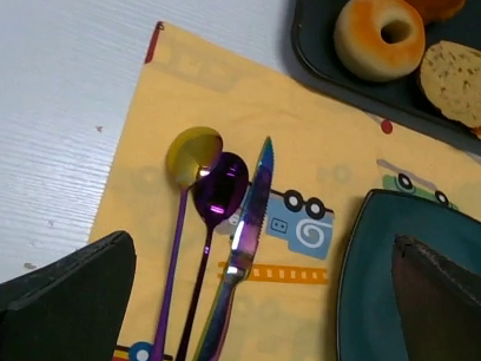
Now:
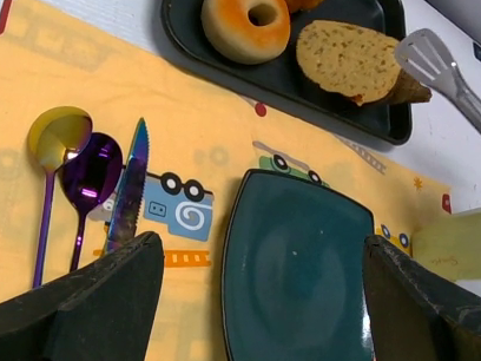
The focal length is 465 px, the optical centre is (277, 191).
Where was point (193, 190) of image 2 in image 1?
[315, 208]
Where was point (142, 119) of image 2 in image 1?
[268, 138]
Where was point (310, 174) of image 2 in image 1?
[437, 194]
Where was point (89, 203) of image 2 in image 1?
[216, 218]
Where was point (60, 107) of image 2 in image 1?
[196, 128]
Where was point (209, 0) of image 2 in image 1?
[342, 20]
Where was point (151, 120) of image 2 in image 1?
[277, 139]
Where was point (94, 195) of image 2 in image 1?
[221, 211]
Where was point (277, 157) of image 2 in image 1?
[402, 176]
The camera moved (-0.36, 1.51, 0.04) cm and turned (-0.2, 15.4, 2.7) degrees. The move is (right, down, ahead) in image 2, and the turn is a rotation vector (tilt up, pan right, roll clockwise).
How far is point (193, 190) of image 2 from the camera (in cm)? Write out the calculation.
Match in image 1: (315, 208)
Lens distortion: small
Corrected for the turn = (315, 208) rotated by (0.2, -15.4, -2.7) degrees = (190, 208)
Shift in y = 208 - 190 = 18 px
Pixels from centre = 208 - 191 = 17 px
Depth = (focal length * move down - pixels from centre * move ahead) / shift = (465 * 1.51 - 17 * 0.04) / 18 = (702.15 - 0.68) / 18 = 701.47 / 18 = 39.0 cm
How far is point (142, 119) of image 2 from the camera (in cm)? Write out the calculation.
Match in image 1: (268, 138)
Lens distortion: small
Corrected for the turn = (268, 138) rotated by (0.2, -15.4, -2.7) degrees = (136, 138)
Shift in y = 138 - 119 = 19 px
Pixels from centre = 138 - 191 = -53 px
Depth = (focal length * move down - pixels from centre * move ahead) / shift = (465 * 1.51 - (-53) * 0.04) / 19 = (702.15 - (-2.12)) / 19 = 704.27 / 19 = 37.1 cm
